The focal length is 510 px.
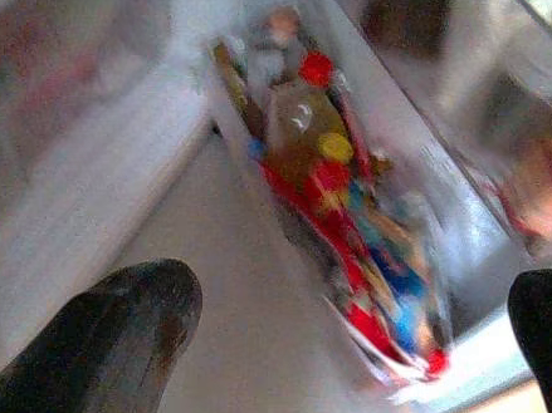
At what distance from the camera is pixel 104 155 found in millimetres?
726

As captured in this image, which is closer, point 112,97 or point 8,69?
point 8,69

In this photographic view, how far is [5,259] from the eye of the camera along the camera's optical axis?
0.63 m

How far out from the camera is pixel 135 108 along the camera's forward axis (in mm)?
770

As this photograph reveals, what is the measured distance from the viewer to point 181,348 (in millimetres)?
101

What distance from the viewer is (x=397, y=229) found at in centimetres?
56.3

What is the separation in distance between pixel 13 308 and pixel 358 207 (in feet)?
1.36

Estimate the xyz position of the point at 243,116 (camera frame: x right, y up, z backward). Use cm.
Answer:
(-4.4, 12.3, -70.9)

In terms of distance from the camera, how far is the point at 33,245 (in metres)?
0.65

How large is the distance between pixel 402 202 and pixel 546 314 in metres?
0.51

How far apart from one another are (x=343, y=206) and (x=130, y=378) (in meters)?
0.51

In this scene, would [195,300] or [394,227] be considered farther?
[394,227]

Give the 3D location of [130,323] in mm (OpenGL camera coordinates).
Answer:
(-21, -17, -73)

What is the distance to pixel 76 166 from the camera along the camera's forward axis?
27.92 inches

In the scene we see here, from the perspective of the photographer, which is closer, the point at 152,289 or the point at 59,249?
the point at 152,289

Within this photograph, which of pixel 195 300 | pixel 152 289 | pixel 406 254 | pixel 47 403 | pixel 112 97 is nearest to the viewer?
pixel 47 403

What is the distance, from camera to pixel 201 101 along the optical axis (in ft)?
2.67

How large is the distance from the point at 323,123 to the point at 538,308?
1.747 ft

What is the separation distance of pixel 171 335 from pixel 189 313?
11 millimetres

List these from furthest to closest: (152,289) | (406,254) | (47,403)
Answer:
(406,254), (152,289), (47,403)

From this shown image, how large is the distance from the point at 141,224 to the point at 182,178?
0.10 m

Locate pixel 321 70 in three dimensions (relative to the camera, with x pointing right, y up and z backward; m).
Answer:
(0.054, 0.159, -0.603)

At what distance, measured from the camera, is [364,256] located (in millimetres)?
556
